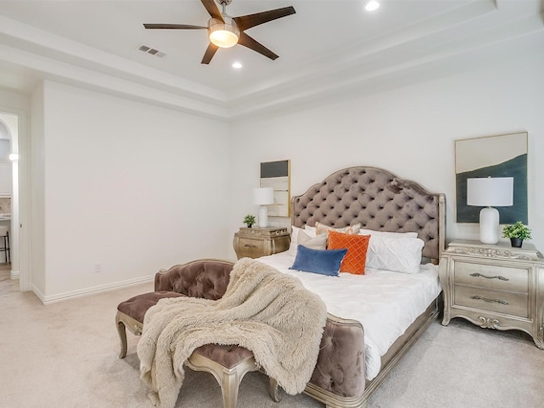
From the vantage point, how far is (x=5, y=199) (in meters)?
7.15

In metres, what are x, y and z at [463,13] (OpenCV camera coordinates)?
(1.73, -1.72, 2.77)

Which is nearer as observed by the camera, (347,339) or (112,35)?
(347,339)

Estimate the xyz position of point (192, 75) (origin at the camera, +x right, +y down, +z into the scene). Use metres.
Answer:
(-1.14, -1.83, 4.29)

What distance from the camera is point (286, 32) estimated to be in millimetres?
3164

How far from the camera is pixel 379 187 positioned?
3.85 metres

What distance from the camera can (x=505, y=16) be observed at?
8.74 feet

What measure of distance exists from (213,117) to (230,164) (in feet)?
3.14

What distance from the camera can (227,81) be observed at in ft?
14.8

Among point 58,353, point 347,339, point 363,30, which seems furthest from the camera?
point 363,30

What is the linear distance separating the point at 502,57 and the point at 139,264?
5.20 meters

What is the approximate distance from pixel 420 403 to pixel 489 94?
3.10 meters

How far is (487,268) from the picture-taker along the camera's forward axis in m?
2.84

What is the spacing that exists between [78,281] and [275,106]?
3.76 m

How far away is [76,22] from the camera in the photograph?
116 inches

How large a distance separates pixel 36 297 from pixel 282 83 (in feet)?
14.4

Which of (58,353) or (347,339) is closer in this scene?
(347,339)

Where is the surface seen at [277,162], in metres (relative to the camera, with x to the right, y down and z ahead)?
(0.09, -0.68, 5.03)

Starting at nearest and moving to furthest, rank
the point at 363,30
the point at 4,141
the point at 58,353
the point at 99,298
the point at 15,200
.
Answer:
1. the point at 58,353
2. the point at 363,30
3. the point at 99,298
4. the point at 15,200
5. the point at 4,141

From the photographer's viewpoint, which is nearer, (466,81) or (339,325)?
(339,325)

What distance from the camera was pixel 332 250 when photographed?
3155mm

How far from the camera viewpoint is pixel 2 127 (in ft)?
21.3

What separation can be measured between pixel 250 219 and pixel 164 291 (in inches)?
96.8
